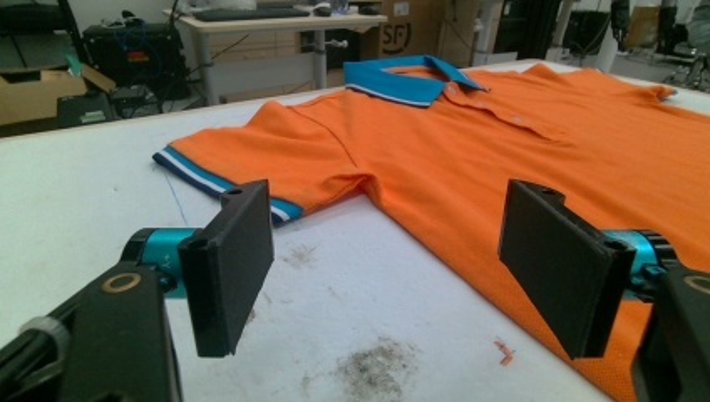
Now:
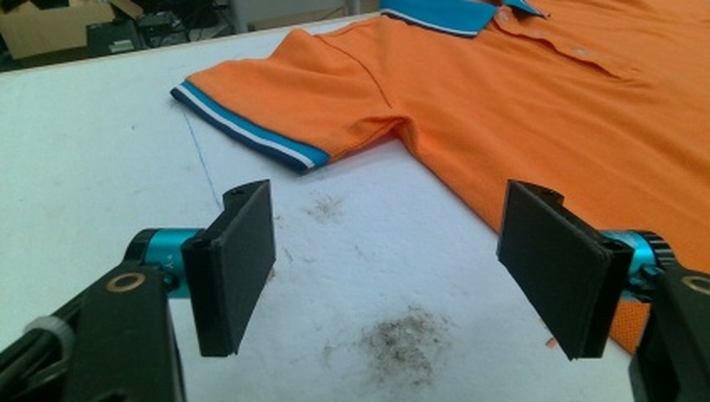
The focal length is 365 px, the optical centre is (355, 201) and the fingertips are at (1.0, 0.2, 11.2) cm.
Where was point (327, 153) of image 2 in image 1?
[301, 207]
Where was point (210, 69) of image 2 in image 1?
[190, 136]
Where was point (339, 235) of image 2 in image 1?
[313, 278]
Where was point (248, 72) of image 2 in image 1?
[226, 139]
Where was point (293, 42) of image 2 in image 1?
[267, 112]
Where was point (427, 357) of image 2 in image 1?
[397, 381]
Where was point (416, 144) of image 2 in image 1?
[380, 198]
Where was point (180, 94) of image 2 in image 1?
[161, 158]
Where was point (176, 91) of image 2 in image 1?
[158, 155]
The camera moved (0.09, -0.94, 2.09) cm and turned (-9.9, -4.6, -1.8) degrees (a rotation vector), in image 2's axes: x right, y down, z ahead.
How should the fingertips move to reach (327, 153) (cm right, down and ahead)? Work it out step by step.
Match in image 1: (301, 207)
Lens distortion: small
Without the rotation = (301, 207) rotated by (9.9, 4.6, 1.8) degrees = (331, 142)
Shift in y = 142 - 153 = -11 px
Pixels from centre = 142 - 201 = -59 px
Depth = (focal length * move down - pixels from centre * move ahead) / shift = (365 * (-0.94) - (-59) * 2.09) / (-11) = (-343.1 - (-123.31)) / (-11) = -219.79 / (-11) = 20.0 cm
Right of the camera = (x - centre x) * depth / focal length = (327 - 355) * 20.0 / 365 = -1.5 cm
Down from the camera = (y - centre y) * depth / focal length = (153 - 201) * 20.0 / 365 = -2.6 cm
Offset = (right, down, depth) - fingertips = (-1.5, -2.6, 20.0) - (1.0, 0.2, 11.2) = (-2.5, -2.8, 8.8) cm
Would the fingertips close on that exact spot? no
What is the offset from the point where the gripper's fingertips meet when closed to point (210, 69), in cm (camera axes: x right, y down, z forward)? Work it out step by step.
Match in image 1: (190, 136)
Lens distortion: small, but the shift is too small to rely on once the turn is undone
Depth ≈ 27.5 cm
Right of the camera = (x - centre x) * depth / focal length = (210 - 355) * 27.5 / 365 = -10.9 cm
Down from the camera = (y - centre y) * depth / focal length = (69 - 201) * 27.5 / 365 = -9.9 cm
Offset = (right, down, depth) - fingertips = (-10.9, -9.9, 27.5) - (1.0, 0.2, 11.2) = (-11.9, -10.1, 16.3) cm
Would the fingertips close on that exact spot? no
